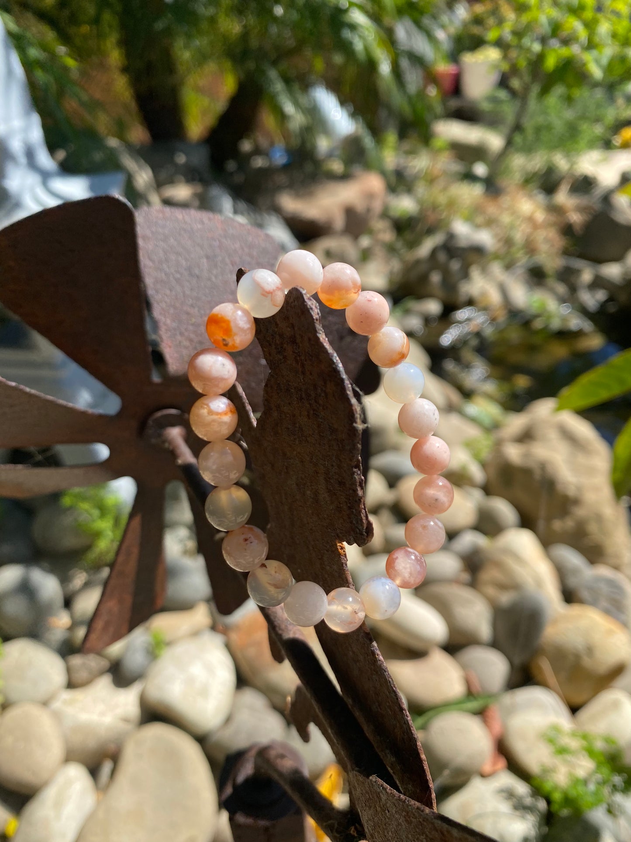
Question: Jaw opening for the beaded bracelet at (232, 458), in cm?
Answer: Around 4.9 centimeters, I'd say.

Question: The beaded bracelet at (232, 458): how long, in cm?
Answer: About 7.7 centimeters.

Question: Length of the straight line joining the rusted metal blade at (133, 574) and the beaded bracelet at (232, 458), in cm?
Answer: approx 8.6 centimeters

Question: Farther one, the rusted metal blade at (133, 574) or the beaded bracelet at (232, 458)?
Answer: It's the rusted metal blade.

